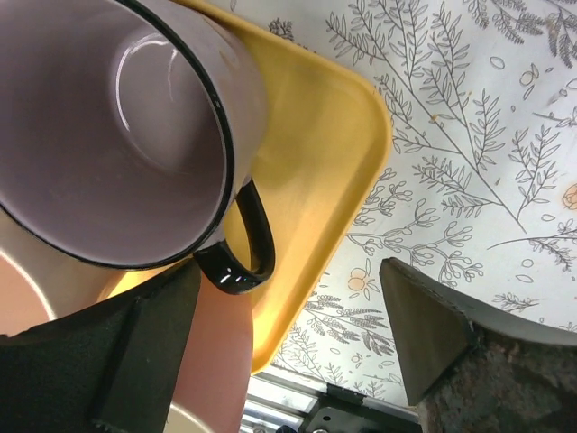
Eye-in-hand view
Find the depth of the spot at x=560, y=206. (in inches) Tell me briefly.
=> The distance from the camera to the spot at x=560, y=206 is 7.5 in.
how about the spot at x=532, y=241, is it farther than 6 in from the camera
Reply YES or NO.
=> YES
how far the spot at x=532, y=241 from the spot at x=560, y=206
(in inches) Tell me briefly.
=> The distance separating the spot at x=532, y=241 and the spot at x=560, y=206 is roughly 0.9 in.
Is the spot at x=494, y=296 more remote from the camera than the spot at x=234, y=287? Reply YES or NO.
=> YES
Please report the distance between the lens and the spot at x=94, y=254. (in inches) Tell me briefly.
=> The camera sees the spot at x=94, y=254 at a depth of 4.9 in.
So how far away from us is the spot at x=215, y=395 in this picture? (in inches) Tell me briefly.
=> Along the camera's viewing axis, the spot at x=215, y=395 is 5.8 in out.
What's the depth to the spot at x=57, y=166? (in inches) Tell me briefly.
=> Seen from the camera, the spot at x=57, y=166 lies at a depth of 5.4 in.
